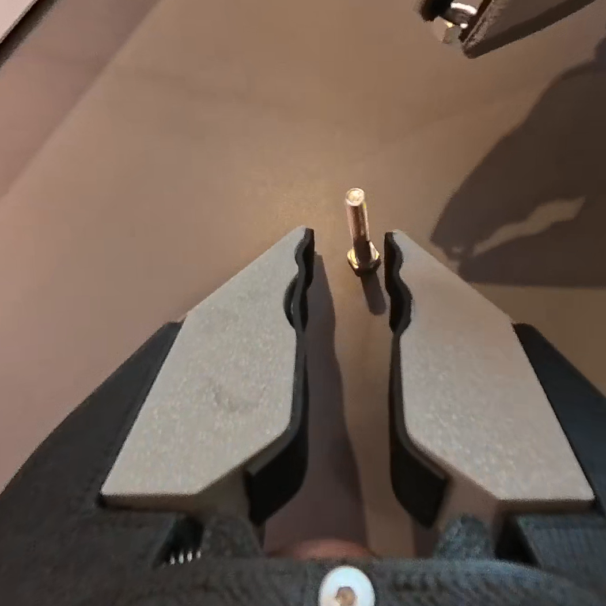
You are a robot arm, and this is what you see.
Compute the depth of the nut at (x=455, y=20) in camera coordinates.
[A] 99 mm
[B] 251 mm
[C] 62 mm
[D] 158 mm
[A]
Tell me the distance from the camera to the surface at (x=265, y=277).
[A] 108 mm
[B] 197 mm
[A]
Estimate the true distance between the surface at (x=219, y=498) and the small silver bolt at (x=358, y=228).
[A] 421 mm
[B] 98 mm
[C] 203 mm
[B]
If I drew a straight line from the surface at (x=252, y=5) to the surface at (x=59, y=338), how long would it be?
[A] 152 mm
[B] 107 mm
[A]
